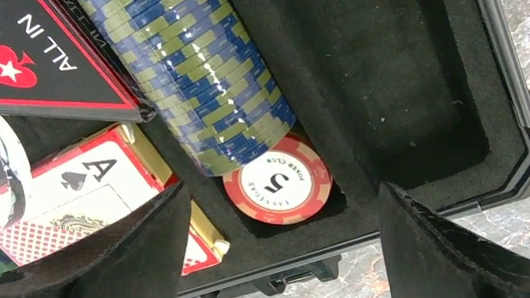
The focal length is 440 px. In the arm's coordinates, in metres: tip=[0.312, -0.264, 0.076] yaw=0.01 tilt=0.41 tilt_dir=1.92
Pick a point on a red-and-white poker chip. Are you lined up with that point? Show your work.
Red-and-white poker chip: pixel (278, 187)
Where the gripper would land: (287, 179)
Error right in the picture ≈ -0.003 m
Error up in the picture ≈ -0.003 m
Picture right, in the arm's axes = (cos(yaw), sin(yaw)) = (cos(0.01), sin(0.01)) = (1.000, 0.010)
Picture up, in the arm's axes = (-sin(yaw), cos(yaw)) = (-0.010, 1.000)
Move = error right × picture right + error up × picture up = -0.003 × (1.000, 0.010) + (-0.003) × (-0.010, 1.000) = (-0.003, -0.003) m
Target = tip + move = (0.312, -0.264) + (-0.003, -0.003) = (0.309, -0.267) m
Length of the move = √((-0.003)² + (-0.003)²) = 0.004 m
Lined up (within 0.02 m)? 0.004 < 0.02, so yes
